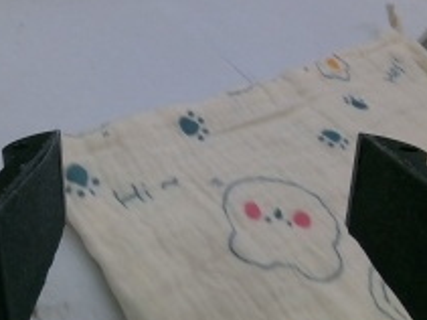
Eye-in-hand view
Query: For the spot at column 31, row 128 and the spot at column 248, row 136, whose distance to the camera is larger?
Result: It's the spot at column 248, row 136.
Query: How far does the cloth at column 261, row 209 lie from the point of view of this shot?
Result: Approximately 19.6 centimeters.
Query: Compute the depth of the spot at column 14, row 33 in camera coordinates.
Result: It's roughly 22.7 centimeters from the lens.
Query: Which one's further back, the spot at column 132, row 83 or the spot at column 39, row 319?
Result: The spot at column 132, row 83 lies farther out.
